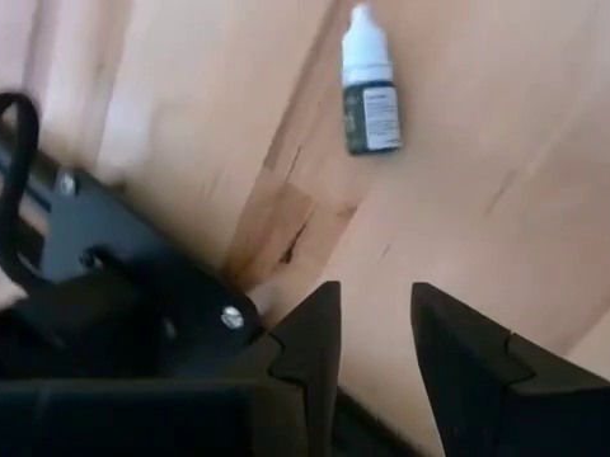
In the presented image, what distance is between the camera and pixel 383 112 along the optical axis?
0.476ft

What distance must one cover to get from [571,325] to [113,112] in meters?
0.23

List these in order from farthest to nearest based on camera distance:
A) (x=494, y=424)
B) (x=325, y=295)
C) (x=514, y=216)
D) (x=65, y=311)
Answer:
1. (x=65, y=311)
2. (x=514, y=216)
3. (x=325, y=295)
4. (x=494, y=424)

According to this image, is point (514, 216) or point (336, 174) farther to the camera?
point (336, 174)

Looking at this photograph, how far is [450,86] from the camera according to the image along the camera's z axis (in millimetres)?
141

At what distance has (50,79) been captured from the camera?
236 millimetres

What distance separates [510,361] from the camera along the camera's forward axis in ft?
0.20

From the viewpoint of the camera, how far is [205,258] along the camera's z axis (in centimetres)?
21.5

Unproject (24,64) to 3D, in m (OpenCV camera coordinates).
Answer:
(-0.155, -0.092, 0.242)

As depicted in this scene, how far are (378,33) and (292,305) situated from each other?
12.2 cm

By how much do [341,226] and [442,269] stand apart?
45 mm

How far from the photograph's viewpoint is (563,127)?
0.13 metres

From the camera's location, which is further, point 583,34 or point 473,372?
point 583,34

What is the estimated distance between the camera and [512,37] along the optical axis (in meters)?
0.13

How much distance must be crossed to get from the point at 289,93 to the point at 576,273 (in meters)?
0.13

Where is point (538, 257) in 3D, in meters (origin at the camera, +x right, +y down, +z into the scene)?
(0.084, 0.010, 0.140)

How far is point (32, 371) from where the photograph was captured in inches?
5.97

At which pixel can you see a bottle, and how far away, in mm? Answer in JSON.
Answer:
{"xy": [371, 81], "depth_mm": 145}
